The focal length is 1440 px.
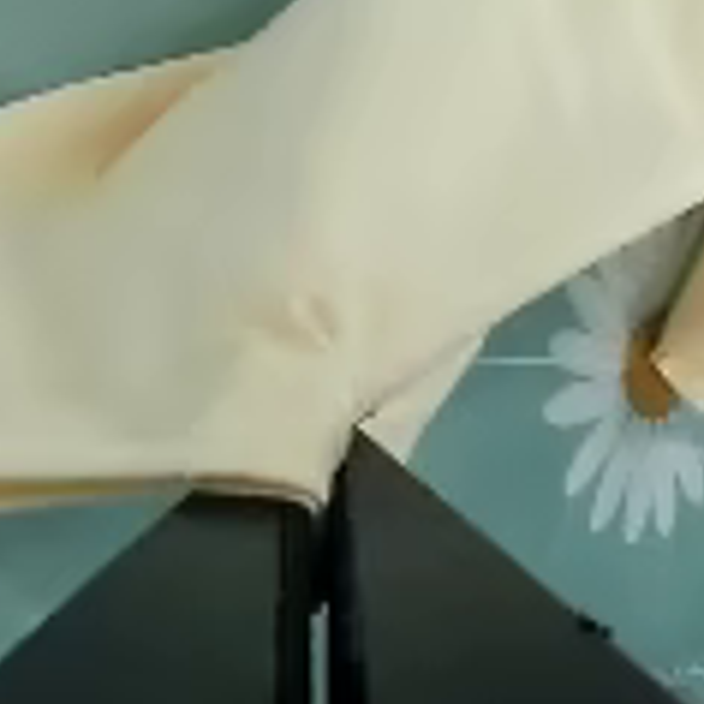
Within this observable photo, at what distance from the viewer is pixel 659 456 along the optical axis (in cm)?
50.4

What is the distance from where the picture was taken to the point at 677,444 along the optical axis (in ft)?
1.675

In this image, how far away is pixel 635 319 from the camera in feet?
1.591

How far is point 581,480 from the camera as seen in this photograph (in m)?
0.475

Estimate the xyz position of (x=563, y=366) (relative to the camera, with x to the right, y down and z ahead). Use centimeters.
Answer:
(6.8, 0.5, 46.2)

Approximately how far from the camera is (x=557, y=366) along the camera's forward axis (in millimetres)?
460

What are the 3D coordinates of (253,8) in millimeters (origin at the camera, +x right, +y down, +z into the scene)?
(-25, -87, 361)

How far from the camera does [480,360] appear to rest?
0.434 m

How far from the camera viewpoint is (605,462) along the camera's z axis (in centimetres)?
48.3

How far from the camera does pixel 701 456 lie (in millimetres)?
521

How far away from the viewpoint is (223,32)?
1.166 ft

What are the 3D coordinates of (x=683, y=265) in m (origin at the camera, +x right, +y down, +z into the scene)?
(0.115, -0.030, 0.498)

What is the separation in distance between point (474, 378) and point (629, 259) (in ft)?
0.271
